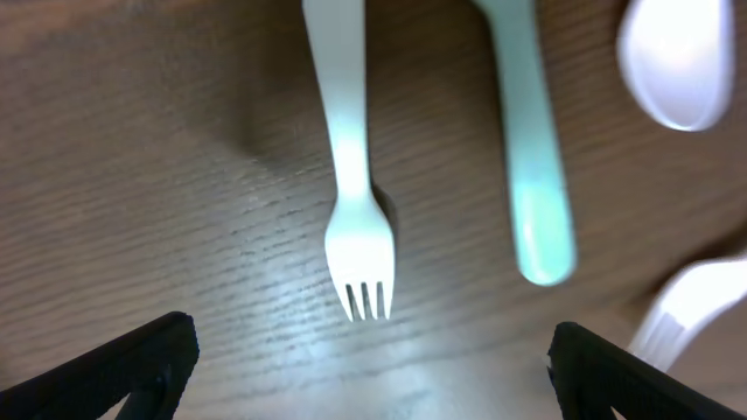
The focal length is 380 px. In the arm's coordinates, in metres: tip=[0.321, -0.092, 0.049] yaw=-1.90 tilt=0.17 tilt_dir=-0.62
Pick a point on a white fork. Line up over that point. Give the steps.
White fork: at (350, 152)
Where the gripper would land: (363, 262)
Gap right in the image: about -0.005 m
Gap up in the image: about 0.042 m
Image right, in the arm's axes = (cos(yaw), sin(yaw)) = (cos(-1.90), sin(-1.90)) = (-0.323, -0.946)
Image up, in the arm's axes = (-sin(yaw), cos(yaw)) = (0.946, -0.323)
Move = gap right * image right + gap up * image up = -0.005 * (-0.323, -0.946) + 0.042 * (0.946, -0.323) = (0.041, -0.009) m
New position = tip + move = (0.321, -0.092) + (0.041, -0.009) = (0.362, -0.101) m
Length of the move = sqrt(0.041^2 + (-0.009)^2) = 0.042 m
Lined up to begin with (within 0.02 m)? 0.042 >= 0.02, so no
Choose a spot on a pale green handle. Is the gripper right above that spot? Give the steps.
Pale green handle: at (531, 163)
Where the gripper would land: (363, 262)
Gap right in the image: about 0.062 m
Gap up in the image: about 0.038 m
Image right, in the arm's axes = (cos(yaw), sin(yaw)) = (cos(-1.90), sin(-1.90)) = (-0.323, -0.946)
Image up, in the arm's axes = (-sin(yaw), cos(yaw)) = (0.946, -0.323)
Move = gap right * image right + gap up * image up = 0.062 * (-0.323, -0.946) + 0.038 * (0.946, -0.323) = (0.016, -0.071) m
New position = tip + move = (0.321, -0.092) + (0.016, -0.071) = (0.337, -0.163) m
Length of the move = sqrt(0.016^2 + (-0.071)^2) = 0.073 m
Lined up (within 0.02 m)? 0.073 >= 0.02, so no
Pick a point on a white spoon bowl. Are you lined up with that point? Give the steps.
White spoon bowl: at (677, 64)
Where the gripper would land: (363, 262)
Gap right in the image: about 0.109 m
Gap up in the image: about 0.073 m
Image right, in the arm's axes = (cos(yaw), sin(yaw)) = (cos(-1.90), sin(-1.90)) = (-0.323, -0.946)
Image up, in the arm's axes = (-sin(yaw), cos(yaw)) = (0.946, -0.323)
Move = gap right * image right + gap up * image up = 0.109 * (-0.323, -0.946) + 0.073 * (0.946, -0.323) = (0.034, -0.127) m
New position = tip + move = (0.321, -0.092) + (0.034, -0.127) = (0.355, -0.219) m
Length of the move = sqrt(0.034^2 + (-0.127)^2) = 0.131 m
Lined up (within 0.02 m)? 0.131 >= 0.02, so no
